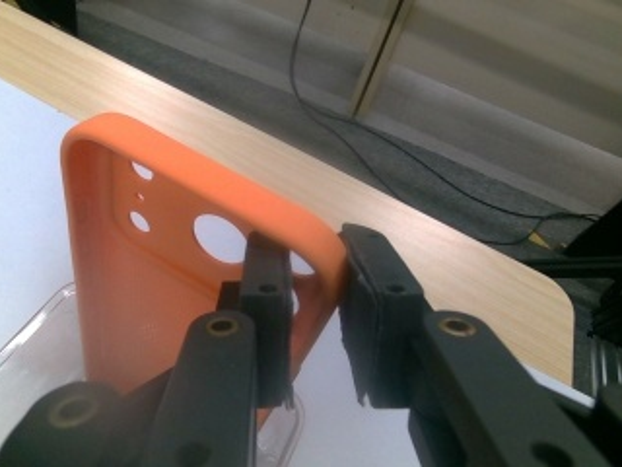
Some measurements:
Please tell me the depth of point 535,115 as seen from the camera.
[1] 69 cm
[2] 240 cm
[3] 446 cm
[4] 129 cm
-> 4
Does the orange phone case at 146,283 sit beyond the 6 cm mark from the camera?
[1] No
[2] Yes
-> 2
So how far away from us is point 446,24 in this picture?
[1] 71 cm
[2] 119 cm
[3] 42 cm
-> 2
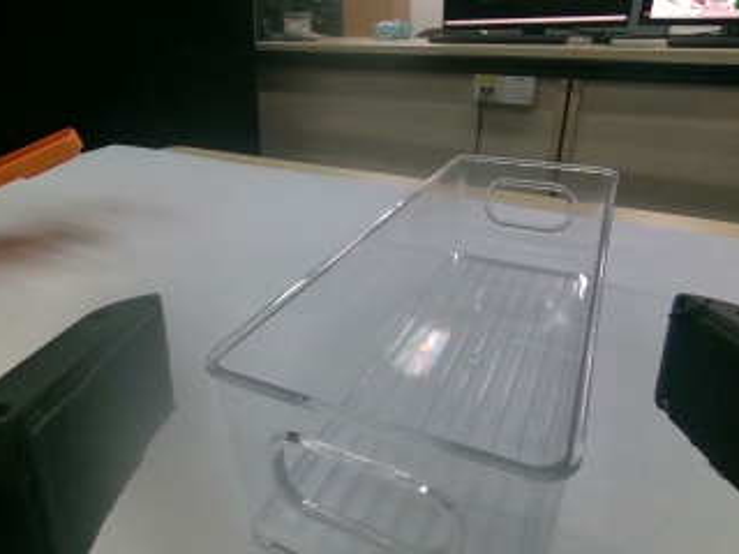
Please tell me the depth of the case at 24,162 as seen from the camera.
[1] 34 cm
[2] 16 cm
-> 1
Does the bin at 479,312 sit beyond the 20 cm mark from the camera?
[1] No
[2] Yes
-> 2
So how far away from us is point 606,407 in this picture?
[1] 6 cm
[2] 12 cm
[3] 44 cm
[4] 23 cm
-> 4
